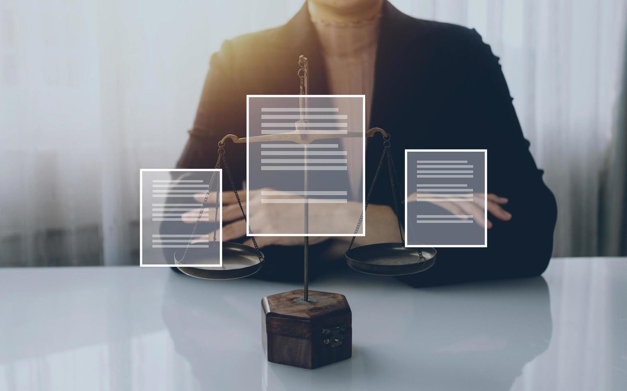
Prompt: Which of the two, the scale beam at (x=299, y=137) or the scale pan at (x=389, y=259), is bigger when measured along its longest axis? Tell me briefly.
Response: That would be the scale beam.

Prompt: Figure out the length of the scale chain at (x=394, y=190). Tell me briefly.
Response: Around 0.112 m long.

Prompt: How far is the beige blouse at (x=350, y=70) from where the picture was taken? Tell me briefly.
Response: It's about 0.945 m away.

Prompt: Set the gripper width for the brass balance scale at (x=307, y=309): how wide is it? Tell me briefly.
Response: It measures about 0.237 m.

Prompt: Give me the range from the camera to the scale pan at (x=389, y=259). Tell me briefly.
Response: Estimated at 0.693 m.

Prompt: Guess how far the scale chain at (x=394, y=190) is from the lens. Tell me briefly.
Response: Its depth is about 0.657 m.

